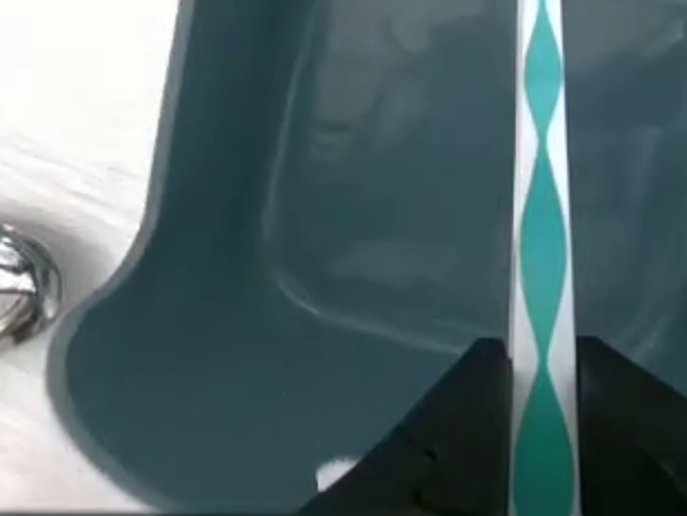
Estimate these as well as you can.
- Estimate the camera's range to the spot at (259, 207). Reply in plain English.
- The spot at (259, 207) lies at roughly 19.6 cm from the camera.
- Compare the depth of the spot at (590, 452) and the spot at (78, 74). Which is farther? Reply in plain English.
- Of the spot at (590, 452) and the spot at (78, 74), the one farther from the camera is the spot at (78, 74).
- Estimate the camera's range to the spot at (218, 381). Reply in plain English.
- The spot at (218, 381) has a depth from the camera of 16.3 cm.
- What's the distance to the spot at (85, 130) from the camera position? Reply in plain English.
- The estimated depth of the spot at (85, 130) from the camera is 20.1 cm.
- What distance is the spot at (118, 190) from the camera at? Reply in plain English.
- The spot at (118, 190) is at a depth of 20.4 cm.
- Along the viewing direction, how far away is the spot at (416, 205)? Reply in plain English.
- From the lens, the spot at (416, 205) is about 19.0 cm away.
